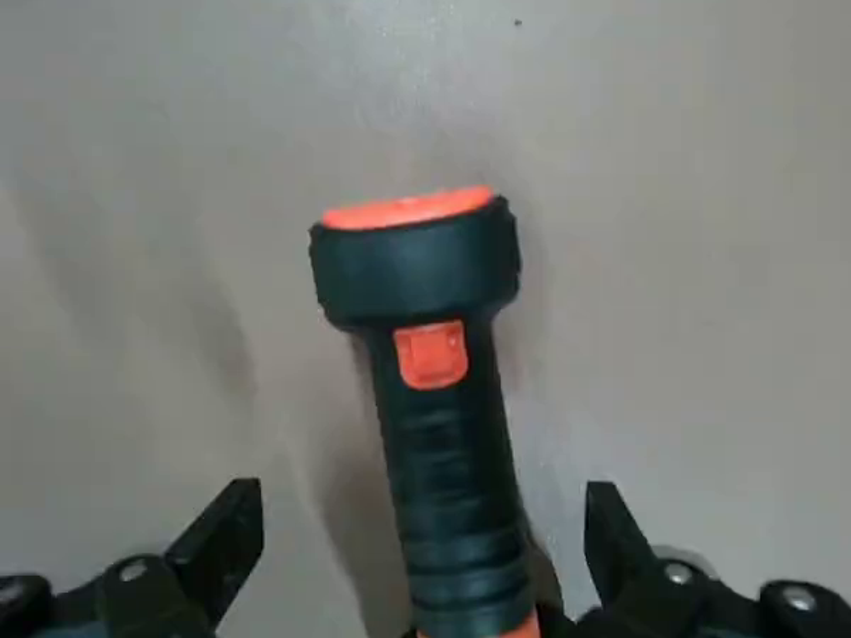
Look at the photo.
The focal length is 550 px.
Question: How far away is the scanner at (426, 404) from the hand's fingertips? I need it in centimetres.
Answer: 4.4 cm

